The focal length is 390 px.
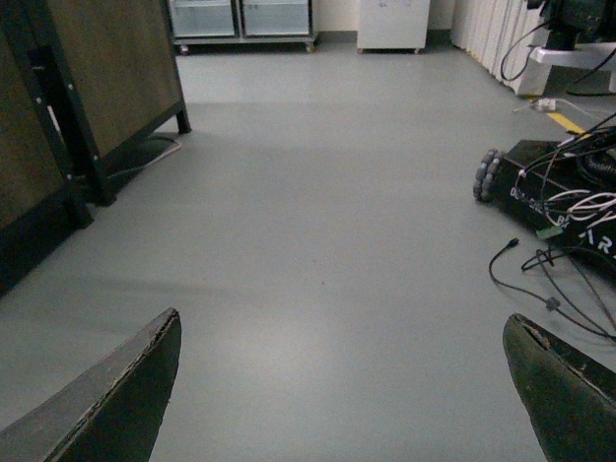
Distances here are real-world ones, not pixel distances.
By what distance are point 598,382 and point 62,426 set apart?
94mm

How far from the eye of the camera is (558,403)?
0.262ft

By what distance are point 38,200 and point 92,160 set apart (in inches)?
8.92

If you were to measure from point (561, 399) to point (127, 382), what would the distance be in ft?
0.283

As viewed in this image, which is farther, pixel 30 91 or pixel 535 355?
pixel 30 91

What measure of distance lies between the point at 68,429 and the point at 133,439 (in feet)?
0.063

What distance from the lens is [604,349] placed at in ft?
2.285

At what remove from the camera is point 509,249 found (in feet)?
3.195

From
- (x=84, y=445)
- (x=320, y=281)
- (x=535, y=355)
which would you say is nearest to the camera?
(x=84, y=445)

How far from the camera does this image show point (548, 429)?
0.083m

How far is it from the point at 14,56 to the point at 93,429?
3.734 ft

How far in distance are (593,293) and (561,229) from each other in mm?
156

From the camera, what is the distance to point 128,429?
7.5 centimetres

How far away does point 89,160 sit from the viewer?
45.51 inches

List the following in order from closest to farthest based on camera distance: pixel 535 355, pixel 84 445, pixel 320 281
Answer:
1. pixel 84 445
2. pixel 535 355
3. pixel 320 281

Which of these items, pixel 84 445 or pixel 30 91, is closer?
pixel 84 445

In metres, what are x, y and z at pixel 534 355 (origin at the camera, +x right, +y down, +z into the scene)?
(0.050, 0.028, 0.086)

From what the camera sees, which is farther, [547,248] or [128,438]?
[547,248]

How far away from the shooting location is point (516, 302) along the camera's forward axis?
0.812 m

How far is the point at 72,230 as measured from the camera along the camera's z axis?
3.600 feet

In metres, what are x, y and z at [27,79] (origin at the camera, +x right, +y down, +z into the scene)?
(-0.669, -0.362, 0.935)

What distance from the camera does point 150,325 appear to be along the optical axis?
88 mm

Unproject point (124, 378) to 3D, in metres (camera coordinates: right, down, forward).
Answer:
(-0.034, 0.028, 0.073)
